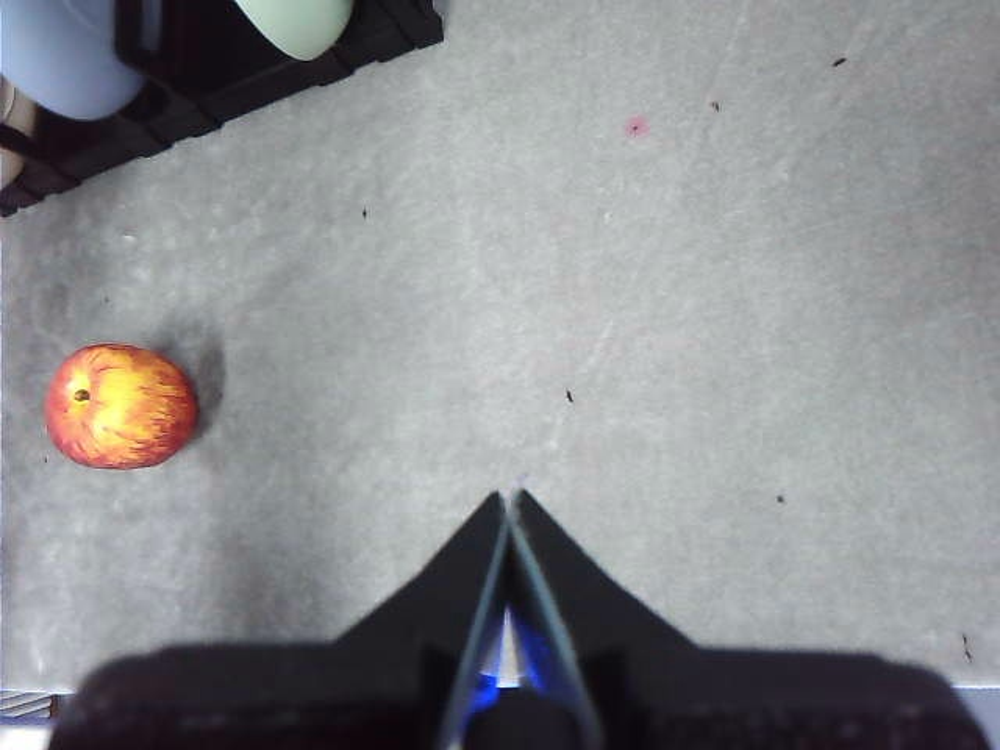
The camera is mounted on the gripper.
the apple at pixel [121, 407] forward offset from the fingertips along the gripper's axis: 0.236m
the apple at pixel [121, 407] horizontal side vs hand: left
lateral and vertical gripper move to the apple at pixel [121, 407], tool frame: left by 0.211m; down by 0.084m
